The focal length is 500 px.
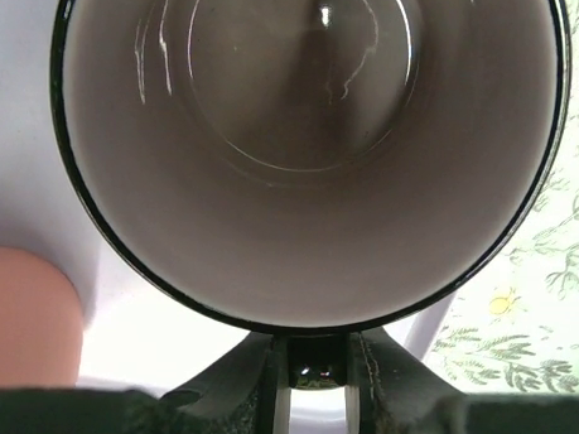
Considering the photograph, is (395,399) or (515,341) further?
(515,341)

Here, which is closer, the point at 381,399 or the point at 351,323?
the point at 381,399

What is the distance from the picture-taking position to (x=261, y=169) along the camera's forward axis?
0.156m

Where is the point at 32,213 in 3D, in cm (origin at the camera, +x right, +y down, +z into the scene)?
(-10.2, -0.1, 20.2)

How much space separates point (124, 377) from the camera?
0.785 ft

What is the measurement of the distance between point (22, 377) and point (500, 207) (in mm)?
149

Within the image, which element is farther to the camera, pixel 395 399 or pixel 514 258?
pixel 514 258

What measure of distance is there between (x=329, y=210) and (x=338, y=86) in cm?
5.1

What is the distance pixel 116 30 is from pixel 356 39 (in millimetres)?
85

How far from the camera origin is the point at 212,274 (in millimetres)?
107

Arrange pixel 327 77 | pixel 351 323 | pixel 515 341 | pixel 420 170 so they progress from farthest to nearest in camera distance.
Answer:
pixel 515 341
pixel 327 77
pixel 420 170
pixel 351 323

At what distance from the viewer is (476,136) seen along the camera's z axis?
0.357 ft

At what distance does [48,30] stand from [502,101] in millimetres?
151

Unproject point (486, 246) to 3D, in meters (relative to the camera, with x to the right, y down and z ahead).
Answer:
(0.039, 0.006, 0.094)

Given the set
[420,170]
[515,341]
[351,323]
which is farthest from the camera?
[515,341]

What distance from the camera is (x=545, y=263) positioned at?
22.7cm

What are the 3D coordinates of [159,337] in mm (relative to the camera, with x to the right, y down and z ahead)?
(-60, 56, 230)

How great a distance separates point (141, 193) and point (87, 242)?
11.4 cm

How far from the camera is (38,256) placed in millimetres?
210

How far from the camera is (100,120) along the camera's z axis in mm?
100

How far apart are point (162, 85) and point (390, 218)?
0.069 metres

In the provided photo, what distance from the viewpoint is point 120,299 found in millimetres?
221

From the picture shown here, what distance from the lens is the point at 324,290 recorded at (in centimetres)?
10.8
